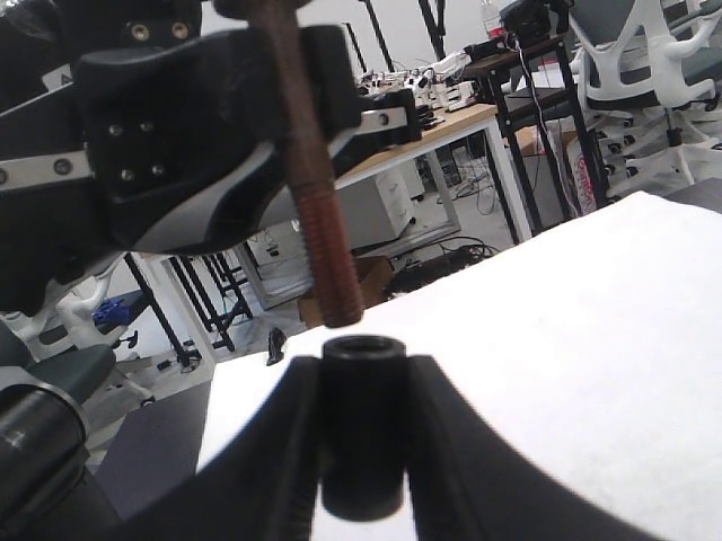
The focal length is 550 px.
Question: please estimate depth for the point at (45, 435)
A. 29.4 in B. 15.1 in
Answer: B. 15.1 in

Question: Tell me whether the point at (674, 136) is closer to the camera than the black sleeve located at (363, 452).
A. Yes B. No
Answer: B. No

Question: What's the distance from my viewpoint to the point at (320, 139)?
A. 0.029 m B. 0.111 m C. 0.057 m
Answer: B. 0.111 m

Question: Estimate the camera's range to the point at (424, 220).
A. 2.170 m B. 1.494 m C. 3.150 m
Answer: C. 3.150 m

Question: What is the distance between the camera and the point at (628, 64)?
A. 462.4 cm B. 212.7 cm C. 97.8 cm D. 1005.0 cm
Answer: B. 212.7 cm

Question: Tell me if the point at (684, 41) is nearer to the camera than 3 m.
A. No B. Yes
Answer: B. Yes

